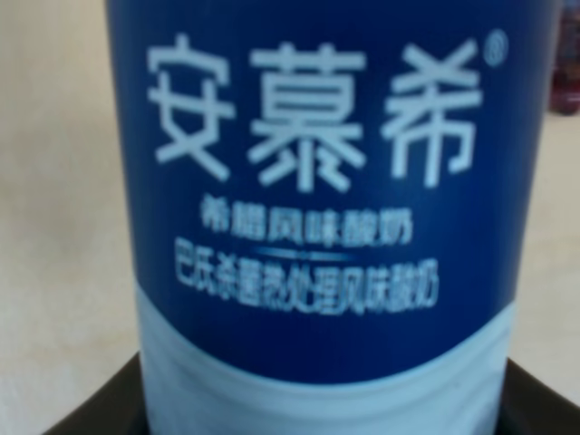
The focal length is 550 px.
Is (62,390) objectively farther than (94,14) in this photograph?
Yes

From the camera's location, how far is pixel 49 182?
292 mm

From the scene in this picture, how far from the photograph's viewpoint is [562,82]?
10.02 inches

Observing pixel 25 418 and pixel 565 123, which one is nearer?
pixel 565 123

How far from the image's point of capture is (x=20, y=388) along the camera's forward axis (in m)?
0.310

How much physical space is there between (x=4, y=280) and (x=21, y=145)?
74 millimetres

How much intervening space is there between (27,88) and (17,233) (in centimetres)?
7.6

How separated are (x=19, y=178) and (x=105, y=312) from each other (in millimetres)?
84

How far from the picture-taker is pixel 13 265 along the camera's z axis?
30.0cm

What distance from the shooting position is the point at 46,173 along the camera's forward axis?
0.955 ft

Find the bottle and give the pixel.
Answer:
(318, 181)

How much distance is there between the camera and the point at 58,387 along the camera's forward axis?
30.8cm

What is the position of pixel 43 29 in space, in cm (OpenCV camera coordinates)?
(-12.6, -9.6, 28.1)

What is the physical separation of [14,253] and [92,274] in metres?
0.044

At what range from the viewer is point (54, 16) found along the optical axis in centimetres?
28.0

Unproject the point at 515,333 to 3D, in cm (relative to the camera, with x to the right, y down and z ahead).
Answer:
(11.4, 5.9, 28.5)

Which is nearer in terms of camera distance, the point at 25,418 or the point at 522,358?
the point at 522,358

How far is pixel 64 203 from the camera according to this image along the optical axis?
0.293 metres
